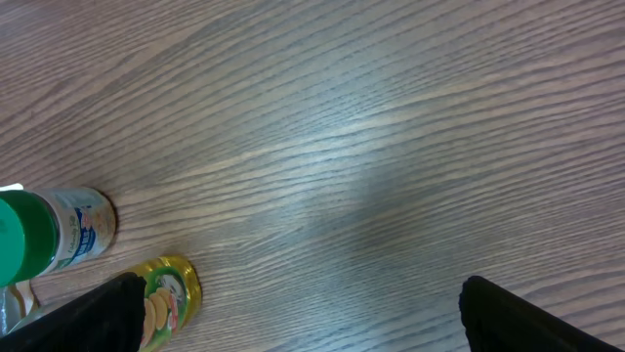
> Check the distance from my fingertips to the bottle at column 57, row 221. Measure in cm. Number only.
22.8
